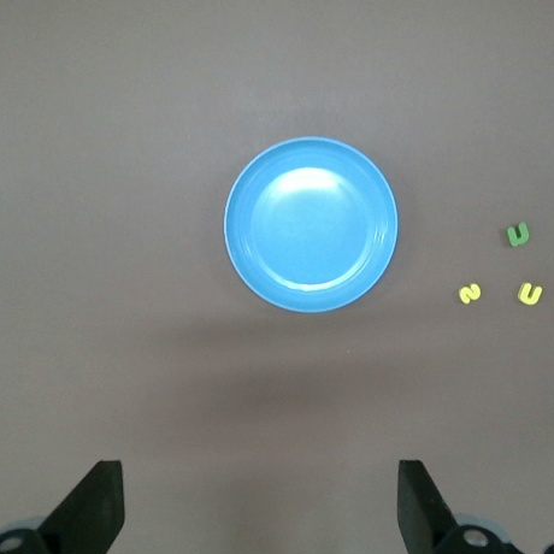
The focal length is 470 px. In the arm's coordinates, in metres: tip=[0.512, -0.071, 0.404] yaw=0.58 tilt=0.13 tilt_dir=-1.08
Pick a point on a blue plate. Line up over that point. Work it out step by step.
Blue plate: at (312, 225)
Spot straight below the gripper: (286, 274)
Gap right in the image: about 0.031 m
Gap up in the image: about 0.057 m
Image right, in the arm's axes = (cos(yaw), sin(yaw)) = (cos(0.58), sin(0.58)) = (0.836, 0.548)
Image up, in the arm's axes = (-sin(yaw), cos(yaw)) = (-0.548, 0.836)
Move = gap right * image right + gap up * image up = 0.031 * (0.836, 0.548) + 0.057 * (-0.548, 0.836) = (-0.005, 0.065) m
Target = tip + move = (0.512, -0.071) + (-0.005, 0.065) = (0.507, -0.006) m
Distance to move = sqrt((-0.005)^2 + 0.065^2) = 0.065 m
Lined up before the move (within 0.02 m)? 0.065 >= 0.02, so no
